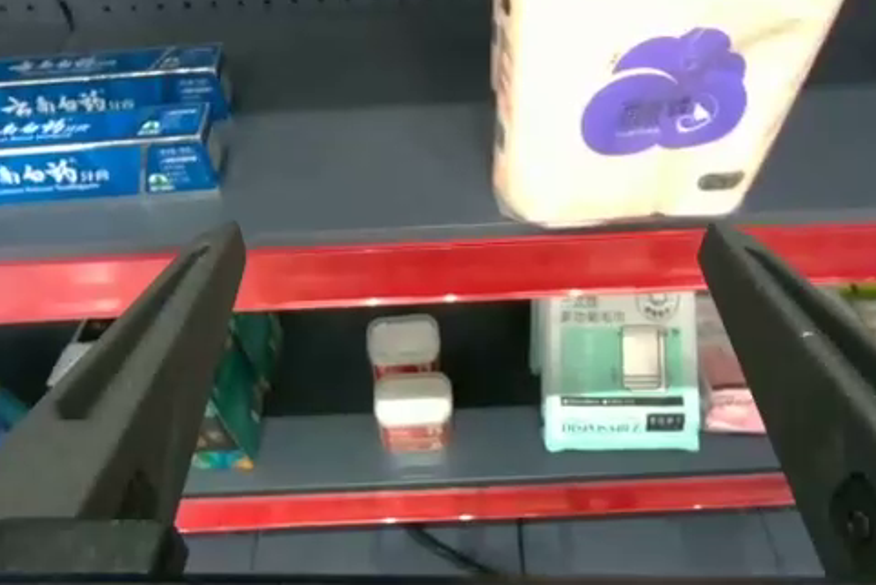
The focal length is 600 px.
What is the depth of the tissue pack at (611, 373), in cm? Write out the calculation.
Real size ≈ 17.7 cm
Opposite edges: (541, 377), (695, 370)
Size in the image = √((695 - 541)² + (377 - 370)²) = 154 px
Distance = focal length · real size / size in the image = 600 · 17.7 / 154 = 69.0 cm
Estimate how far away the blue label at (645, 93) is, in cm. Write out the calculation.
Real size ≈ 7.8 cm
Opposite edges: (591, 100), (742, 81)
Size in the image = √((742 - 591)² + (100 - 81)²) = 152 px
Distance = focal length · real size / size in the image = 600 · 7.8 / 152 = 30.8 cm
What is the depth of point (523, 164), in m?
0.328
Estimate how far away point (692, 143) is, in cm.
32.5
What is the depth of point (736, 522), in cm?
99.6
